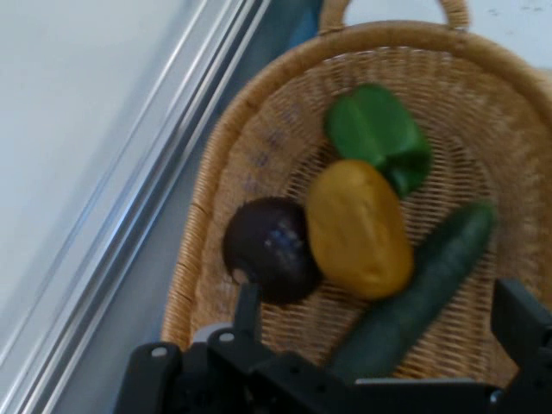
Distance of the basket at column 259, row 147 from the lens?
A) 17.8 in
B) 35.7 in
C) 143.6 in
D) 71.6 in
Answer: A)
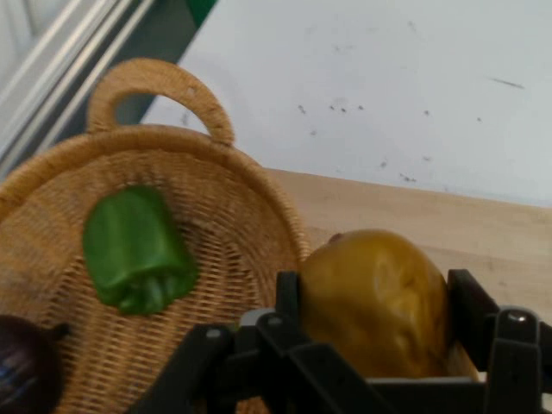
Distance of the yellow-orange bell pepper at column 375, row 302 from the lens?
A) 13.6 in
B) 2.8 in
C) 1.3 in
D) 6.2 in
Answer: D)
